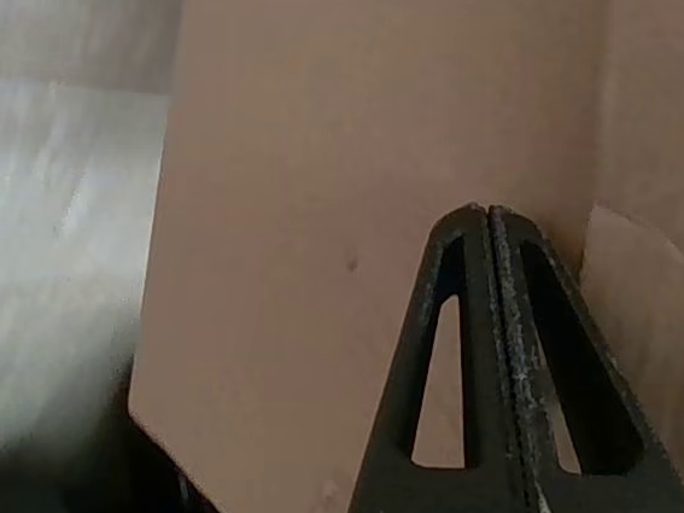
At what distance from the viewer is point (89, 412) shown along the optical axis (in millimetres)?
448

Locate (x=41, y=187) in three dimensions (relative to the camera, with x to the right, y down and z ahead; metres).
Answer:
(-0.118, -0.027, 0.323)

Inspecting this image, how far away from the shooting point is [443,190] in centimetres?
14.7

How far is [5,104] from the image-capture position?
0.931 feet

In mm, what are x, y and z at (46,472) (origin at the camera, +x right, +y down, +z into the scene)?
(-164, 121, 454)

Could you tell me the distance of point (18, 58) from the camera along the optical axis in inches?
10.70

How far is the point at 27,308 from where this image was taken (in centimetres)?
37.2

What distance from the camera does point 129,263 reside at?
385mm

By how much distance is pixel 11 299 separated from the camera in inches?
14.36

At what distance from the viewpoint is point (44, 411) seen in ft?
1.407

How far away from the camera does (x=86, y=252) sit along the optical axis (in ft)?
1.199
